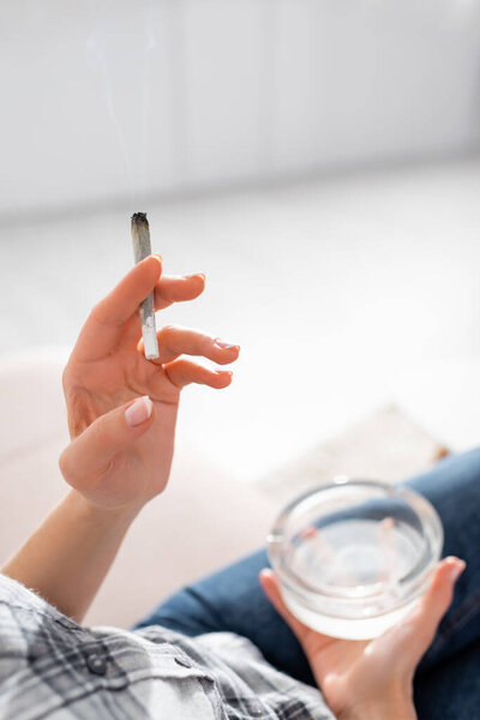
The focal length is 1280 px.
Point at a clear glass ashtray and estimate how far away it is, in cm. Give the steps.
Pixel: (355, 556)
Endpoints: (281, 588), (438, 519)
Span in pixels = √((438 - 281)² + (588 - 519)²) = 171 px
Physical span ≈ 10.4 cm
Depth = focal length · physical span / span in pixels = 1280 · 10.4 / 171 = 77.8 cm
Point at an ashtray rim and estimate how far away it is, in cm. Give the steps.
Pixel: (401, 583)
Endpoints: (270, 559), (443, 533)
Span in pixels = √((443 - 270)² + (559 - 533)²) = 175 px
Physical span ≈ 9.9 cm
Depth = focal length · physical span / span in pixels = 1280 · 9.9 / 175 = 72.4 cm
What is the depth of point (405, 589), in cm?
71.4
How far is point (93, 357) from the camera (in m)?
0.577
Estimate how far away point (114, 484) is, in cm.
59.5
